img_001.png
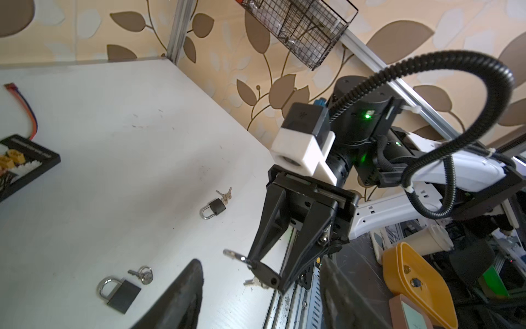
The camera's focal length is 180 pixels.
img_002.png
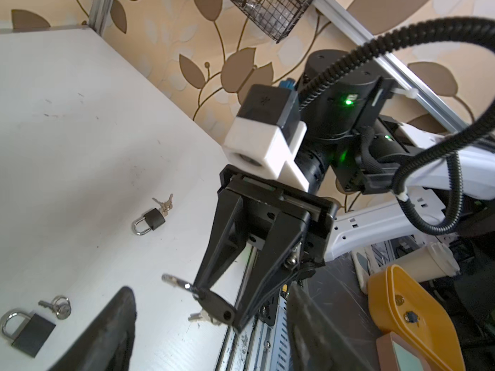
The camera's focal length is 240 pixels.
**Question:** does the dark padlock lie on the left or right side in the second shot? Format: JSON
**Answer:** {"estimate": "left"}

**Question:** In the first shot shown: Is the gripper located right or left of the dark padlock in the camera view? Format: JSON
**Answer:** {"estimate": "right"}

